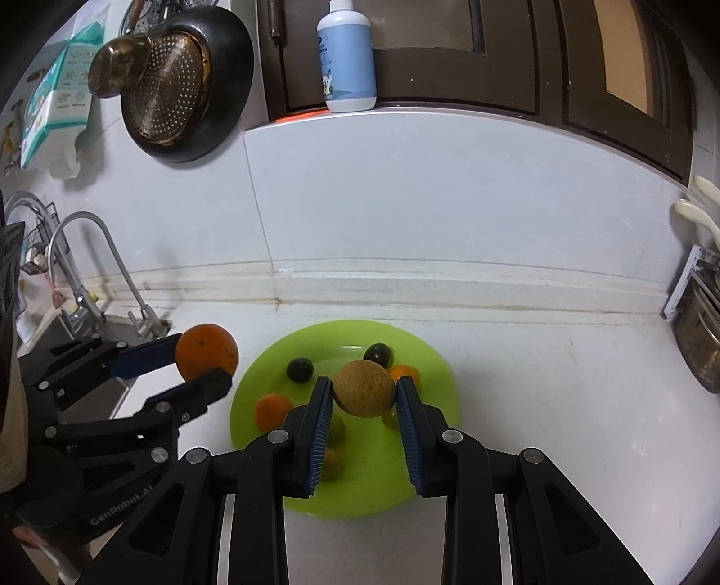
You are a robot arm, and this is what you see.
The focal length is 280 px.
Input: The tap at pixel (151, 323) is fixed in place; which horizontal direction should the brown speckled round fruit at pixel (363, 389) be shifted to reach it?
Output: left
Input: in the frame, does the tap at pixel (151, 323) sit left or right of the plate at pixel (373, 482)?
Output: left
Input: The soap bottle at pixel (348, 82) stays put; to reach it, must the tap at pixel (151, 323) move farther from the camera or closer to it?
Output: closer
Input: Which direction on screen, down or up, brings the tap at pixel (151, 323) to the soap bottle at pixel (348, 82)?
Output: up
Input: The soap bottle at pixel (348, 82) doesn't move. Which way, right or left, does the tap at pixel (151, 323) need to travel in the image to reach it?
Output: right
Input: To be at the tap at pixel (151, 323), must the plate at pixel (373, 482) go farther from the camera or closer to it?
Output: farther
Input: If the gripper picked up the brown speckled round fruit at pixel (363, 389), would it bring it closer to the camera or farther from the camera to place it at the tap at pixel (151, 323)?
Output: farther
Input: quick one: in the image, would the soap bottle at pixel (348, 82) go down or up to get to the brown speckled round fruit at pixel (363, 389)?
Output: down
